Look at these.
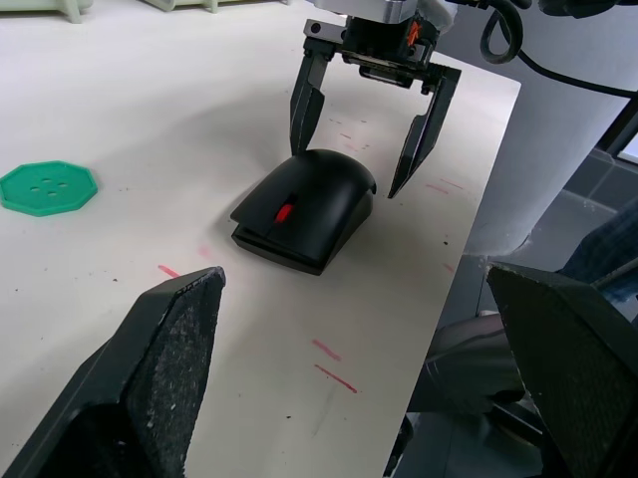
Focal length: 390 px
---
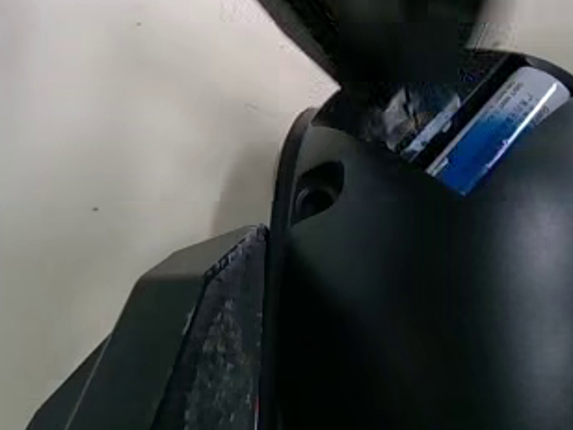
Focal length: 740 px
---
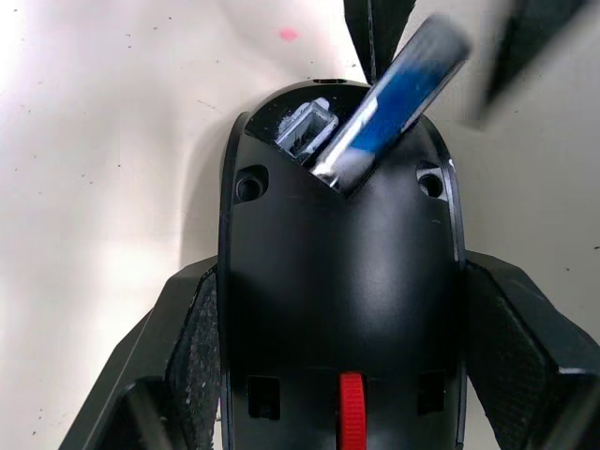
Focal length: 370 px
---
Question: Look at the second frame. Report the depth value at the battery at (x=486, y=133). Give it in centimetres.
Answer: 9.9 cm

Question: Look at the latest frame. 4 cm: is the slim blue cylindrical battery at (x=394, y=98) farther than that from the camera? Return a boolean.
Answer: true

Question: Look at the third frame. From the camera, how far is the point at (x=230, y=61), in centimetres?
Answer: 12.3 cm

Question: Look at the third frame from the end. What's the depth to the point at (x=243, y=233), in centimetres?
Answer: 21.5 cm

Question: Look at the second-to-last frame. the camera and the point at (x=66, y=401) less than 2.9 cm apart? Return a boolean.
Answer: false

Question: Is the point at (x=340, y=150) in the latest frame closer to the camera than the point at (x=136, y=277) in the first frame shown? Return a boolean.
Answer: true

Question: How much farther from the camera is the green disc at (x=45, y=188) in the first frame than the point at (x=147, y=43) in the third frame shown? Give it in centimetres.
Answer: 8.2 cm

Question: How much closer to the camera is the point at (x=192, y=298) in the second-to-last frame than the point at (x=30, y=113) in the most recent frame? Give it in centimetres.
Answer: 4.9 cm

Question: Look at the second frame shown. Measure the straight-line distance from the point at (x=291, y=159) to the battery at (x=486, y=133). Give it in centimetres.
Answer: 2.8 cm

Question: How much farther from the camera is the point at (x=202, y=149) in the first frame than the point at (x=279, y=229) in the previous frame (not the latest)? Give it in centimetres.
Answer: 18.6 cm

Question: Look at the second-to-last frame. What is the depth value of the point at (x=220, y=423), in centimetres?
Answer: 7.4 cm

